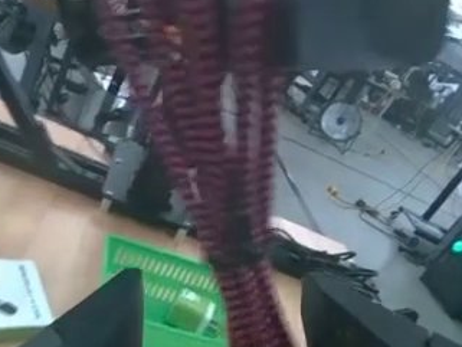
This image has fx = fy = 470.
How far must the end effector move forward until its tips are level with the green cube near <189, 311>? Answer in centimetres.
29.6 cm.
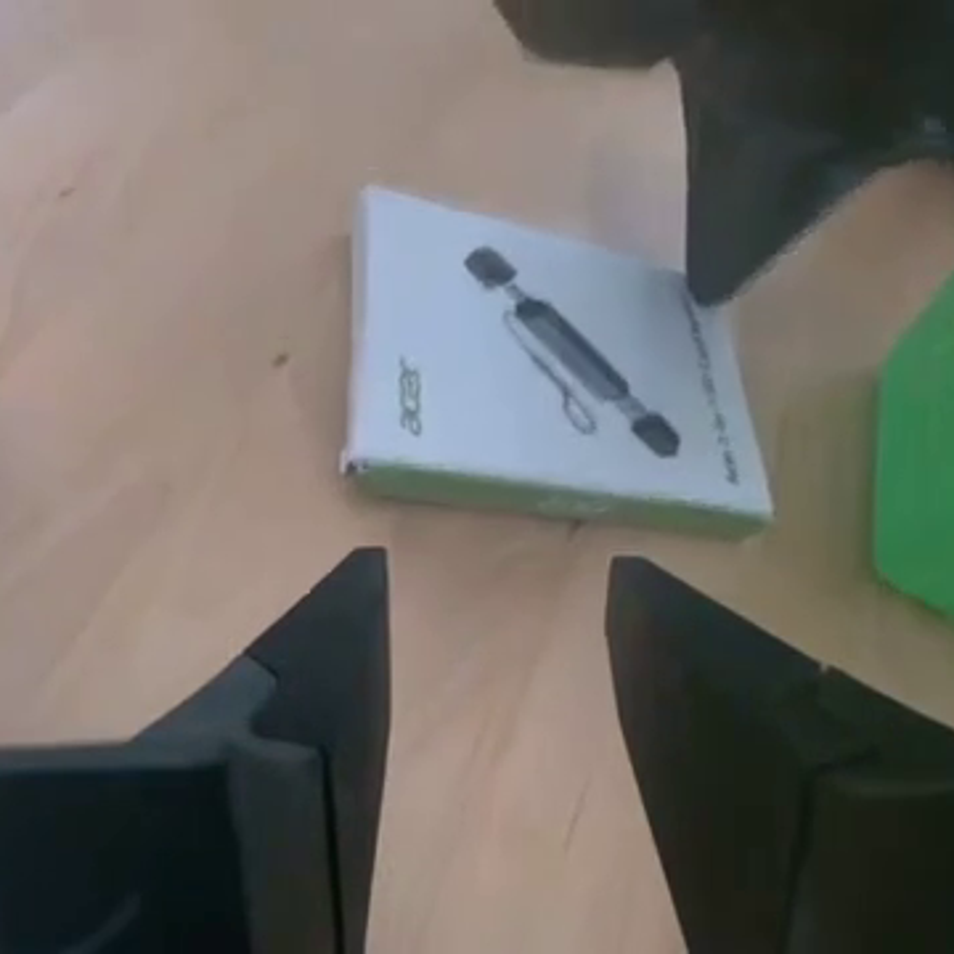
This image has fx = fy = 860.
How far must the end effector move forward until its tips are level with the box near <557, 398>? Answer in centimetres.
11.9 cm.
